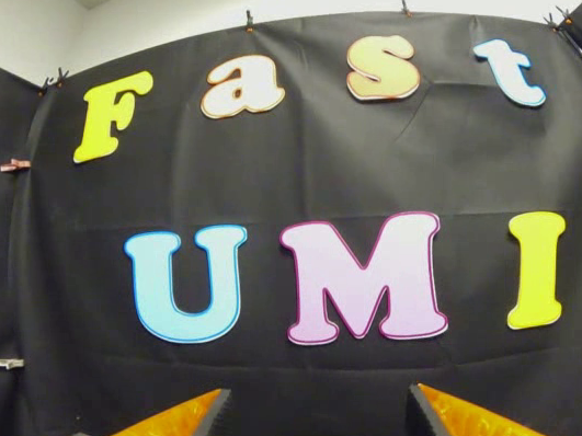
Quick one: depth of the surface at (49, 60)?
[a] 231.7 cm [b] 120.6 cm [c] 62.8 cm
[b] 120.6 cm
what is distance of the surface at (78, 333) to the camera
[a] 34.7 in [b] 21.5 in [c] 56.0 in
[a] 34.7 in
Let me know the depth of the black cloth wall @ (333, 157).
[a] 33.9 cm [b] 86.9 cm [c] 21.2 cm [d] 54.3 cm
[b] 86.9 cm
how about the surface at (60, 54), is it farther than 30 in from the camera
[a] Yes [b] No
[a] Yes
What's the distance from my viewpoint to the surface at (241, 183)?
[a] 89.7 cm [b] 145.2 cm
[a] 89.7 cm
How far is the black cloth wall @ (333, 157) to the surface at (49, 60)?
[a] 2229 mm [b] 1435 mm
[b] 1435 mm
